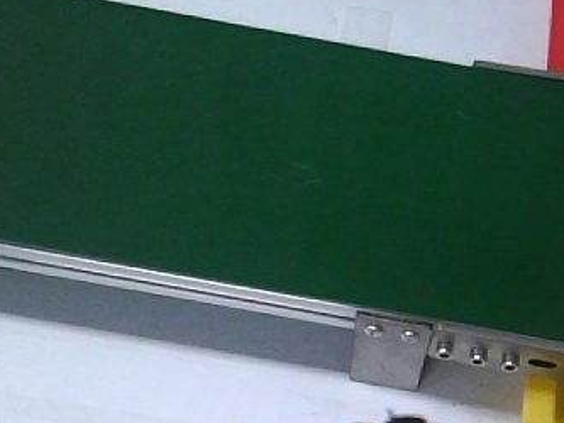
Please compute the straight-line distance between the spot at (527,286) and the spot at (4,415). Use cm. roughly 24.8 centimeters
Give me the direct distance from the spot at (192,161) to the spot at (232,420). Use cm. roughly 12.3 centimeters
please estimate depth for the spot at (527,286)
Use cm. roughly 35.2 centimeters
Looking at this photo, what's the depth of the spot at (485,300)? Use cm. roughly 34.9 centimeters
